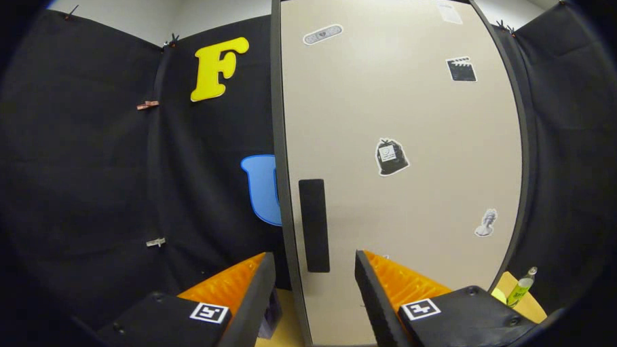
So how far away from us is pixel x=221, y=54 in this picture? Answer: 794 millimeters
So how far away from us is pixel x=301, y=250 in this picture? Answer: 302 millimeters
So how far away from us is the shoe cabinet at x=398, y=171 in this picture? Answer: 263 millimeters
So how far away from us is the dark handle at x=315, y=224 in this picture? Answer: 291 millimeters
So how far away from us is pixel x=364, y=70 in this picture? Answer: 256 millimeters
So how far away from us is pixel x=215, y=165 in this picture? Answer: 809 millimeters
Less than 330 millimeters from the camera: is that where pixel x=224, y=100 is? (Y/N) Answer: N
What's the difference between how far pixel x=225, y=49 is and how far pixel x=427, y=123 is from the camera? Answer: 538 millimeters
